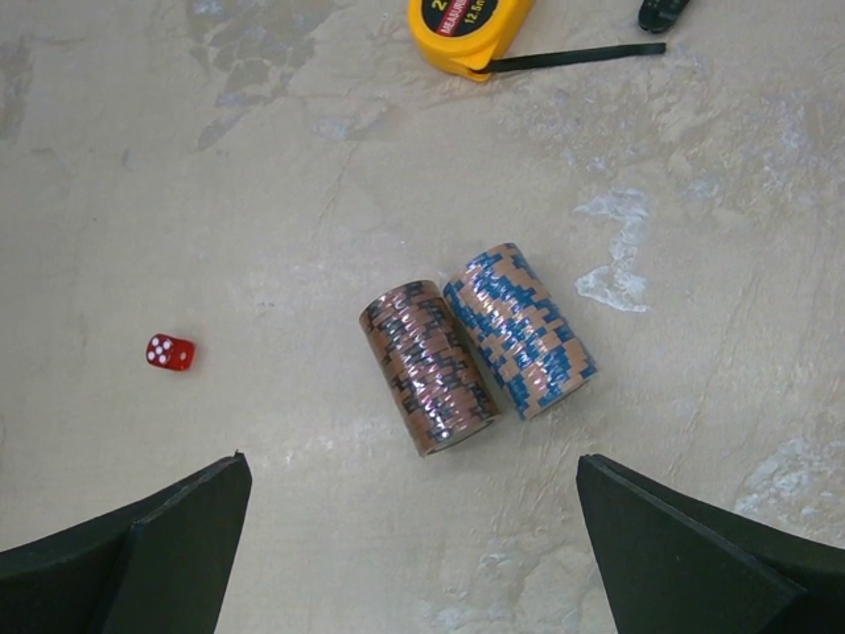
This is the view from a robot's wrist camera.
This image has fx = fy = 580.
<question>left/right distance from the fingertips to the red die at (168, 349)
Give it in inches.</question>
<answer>Left by 5.1 in.</answer>
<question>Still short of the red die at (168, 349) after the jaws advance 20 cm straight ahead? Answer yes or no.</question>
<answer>No.</answer>
